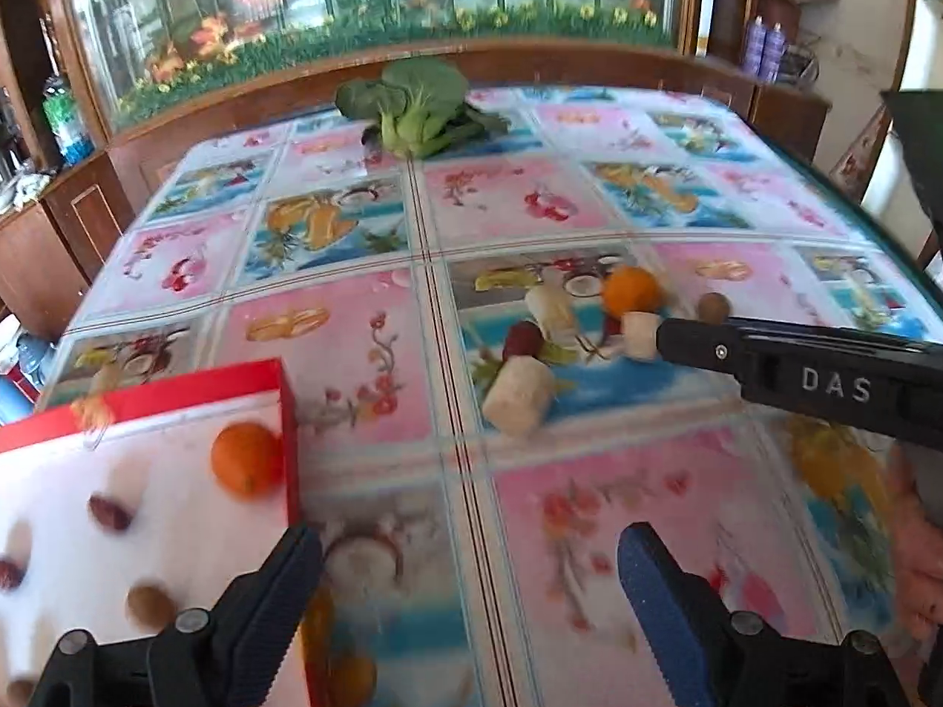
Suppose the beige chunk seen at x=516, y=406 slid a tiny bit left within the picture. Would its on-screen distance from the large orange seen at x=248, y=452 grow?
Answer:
no
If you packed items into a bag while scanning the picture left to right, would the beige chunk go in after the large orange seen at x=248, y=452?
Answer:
yes
